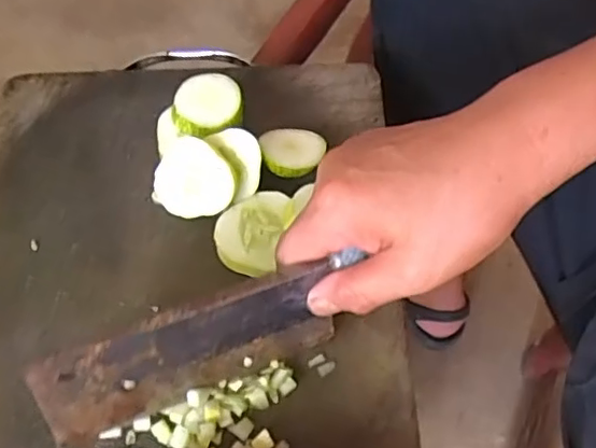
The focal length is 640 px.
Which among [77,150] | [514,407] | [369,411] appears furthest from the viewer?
[514,407]

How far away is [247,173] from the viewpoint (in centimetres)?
40.3

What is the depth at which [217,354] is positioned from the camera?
327 millimetres

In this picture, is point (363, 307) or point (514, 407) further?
point (514, 407)

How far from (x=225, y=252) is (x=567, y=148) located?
20.6cm

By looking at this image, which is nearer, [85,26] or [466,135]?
[466,135]

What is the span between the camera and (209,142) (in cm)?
40.4

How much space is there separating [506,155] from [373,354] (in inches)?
6.31

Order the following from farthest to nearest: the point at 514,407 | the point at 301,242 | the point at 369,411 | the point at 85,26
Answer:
1. the point at 85,26
2. the point at 514,407
3. the point at 369,411
4. the point at 301,242

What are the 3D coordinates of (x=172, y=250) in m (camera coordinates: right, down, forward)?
(-0.079, 0.017, 0.400)

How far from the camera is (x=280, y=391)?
1.171 ft

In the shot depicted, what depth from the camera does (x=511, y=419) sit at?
2.469 feet

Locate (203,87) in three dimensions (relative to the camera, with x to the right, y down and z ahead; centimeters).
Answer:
(-6.2, -9.0, 42.2)

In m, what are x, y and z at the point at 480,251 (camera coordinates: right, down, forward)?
(0.078, 0.012, 0.271)

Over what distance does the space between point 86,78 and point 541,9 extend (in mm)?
331

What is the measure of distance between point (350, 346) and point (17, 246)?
21.8 centimetres

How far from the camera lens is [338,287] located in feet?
0.980

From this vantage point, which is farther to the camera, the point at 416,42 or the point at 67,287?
the point at 416,42

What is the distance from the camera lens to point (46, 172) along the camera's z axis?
16.85 inches

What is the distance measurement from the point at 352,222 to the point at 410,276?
0.113ft

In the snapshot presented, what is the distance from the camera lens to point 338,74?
1.550ft

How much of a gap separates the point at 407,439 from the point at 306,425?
0.056 m

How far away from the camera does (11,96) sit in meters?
0.465
